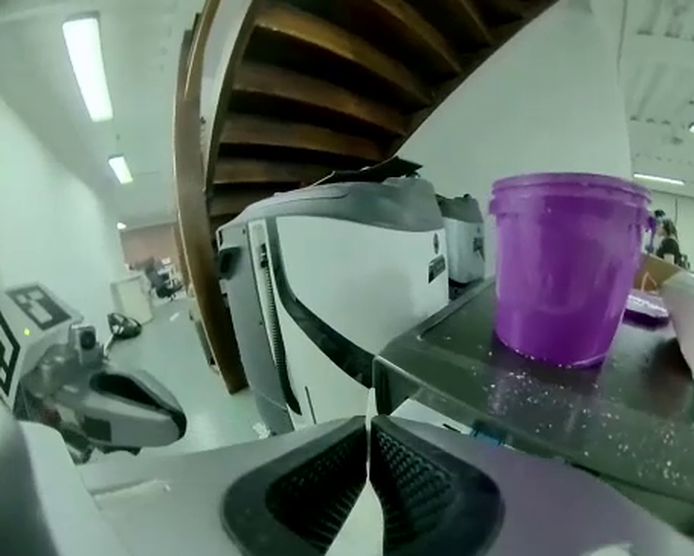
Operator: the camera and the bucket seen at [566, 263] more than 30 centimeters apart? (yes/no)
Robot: no
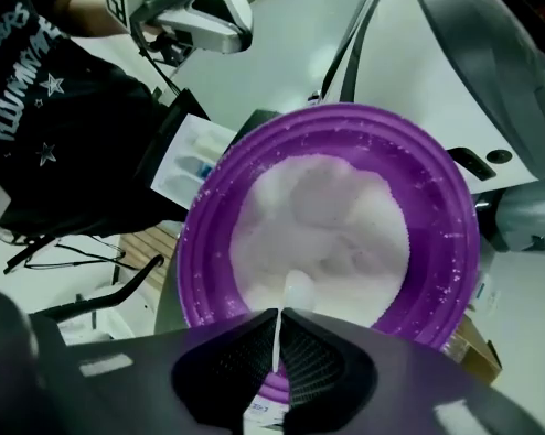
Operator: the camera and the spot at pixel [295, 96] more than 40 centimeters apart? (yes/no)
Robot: yes
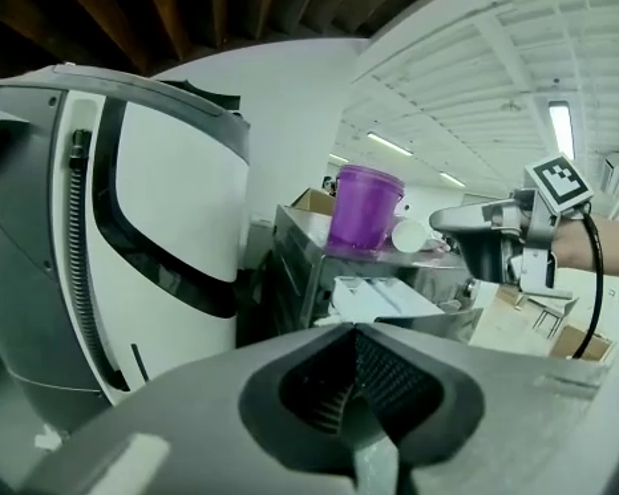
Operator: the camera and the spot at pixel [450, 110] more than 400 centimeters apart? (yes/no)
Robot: no
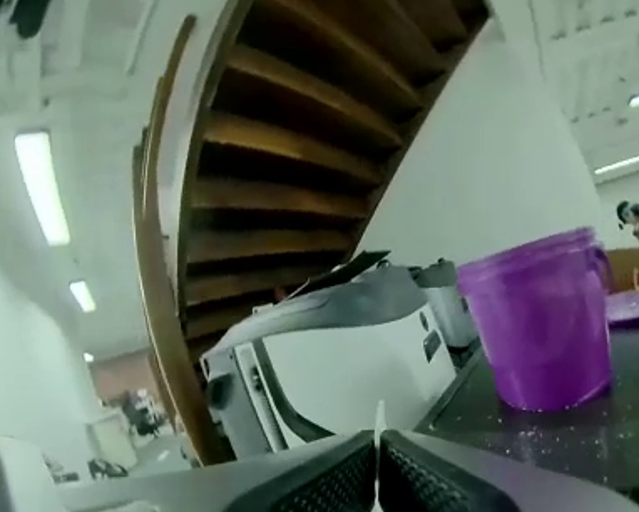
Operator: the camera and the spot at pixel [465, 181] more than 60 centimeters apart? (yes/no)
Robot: yes
